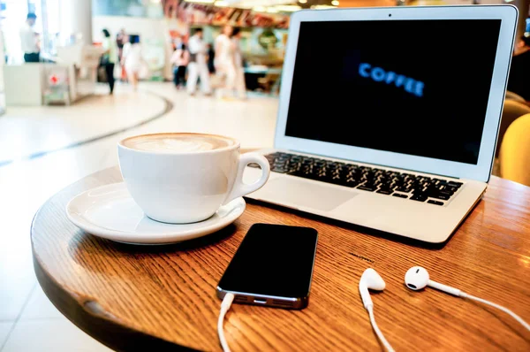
what depth is the smartphone at
Answer: 464 mm
I need to know which is nearer the camera, the white coffee cup or the laptop located at [389, 114].
Answer: the white coffee cup
Report the point-to-point distance between the white coffee cup located at [185, 173] and the white saucer located at [132, 219].
Answer: 74 mm
Where along the depth axis is the laptop keyboard, counting from the camera?
Answer: 712 mm
For pixel [289, 94] and pixel [168, 180], how much farther from the camera is the first?
Answer: 355 mm
Can you tell me which is farther away, the white saucer or pixel [431, 73]?
Answer: pixel [431, 73]
Is pixel [488, 64] more distant from the camera than 300 mm?
Answer: yes
